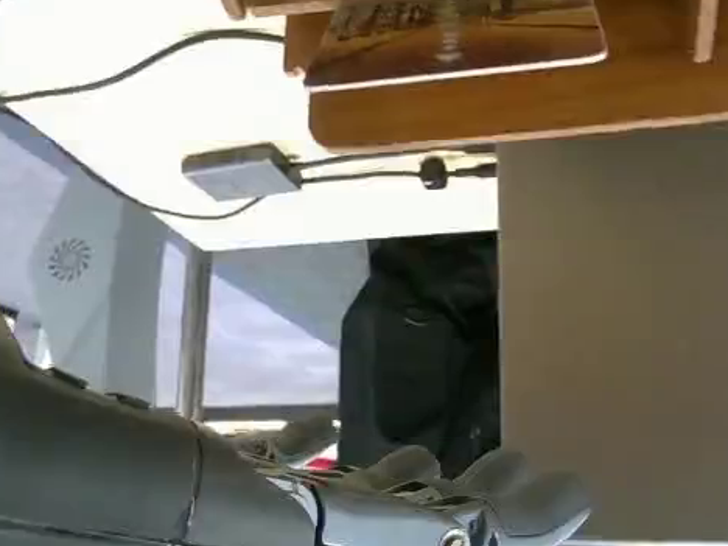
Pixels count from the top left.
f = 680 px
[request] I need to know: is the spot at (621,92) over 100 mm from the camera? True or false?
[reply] True
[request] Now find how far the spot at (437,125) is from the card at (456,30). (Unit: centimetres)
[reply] Best guess: 3.5 cm.
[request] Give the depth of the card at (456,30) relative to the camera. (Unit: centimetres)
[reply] Looks like 12.9 cm.
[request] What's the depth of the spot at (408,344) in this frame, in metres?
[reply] That's 0.734 m.
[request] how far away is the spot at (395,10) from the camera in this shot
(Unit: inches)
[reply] Roughly 5.6 in.
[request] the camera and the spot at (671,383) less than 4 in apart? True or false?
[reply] False
